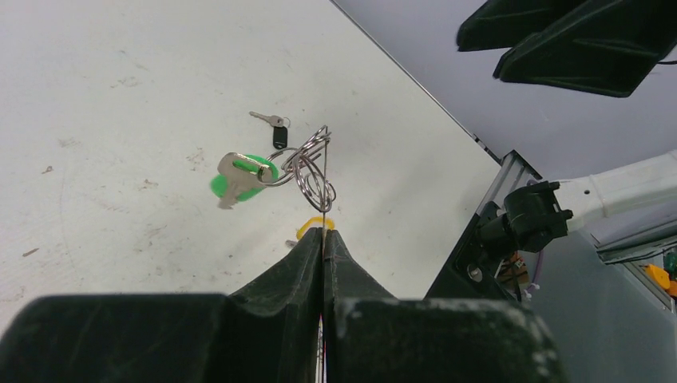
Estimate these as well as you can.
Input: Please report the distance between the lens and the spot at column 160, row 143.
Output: 0.435 m
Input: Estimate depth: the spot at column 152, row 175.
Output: 0.410 m
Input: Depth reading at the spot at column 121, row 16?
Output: 0.507 m
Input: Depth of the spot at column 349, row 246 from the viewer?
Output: 0.483 m
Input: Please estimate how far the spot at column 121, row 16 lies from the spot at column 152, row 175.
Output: 0.279 m
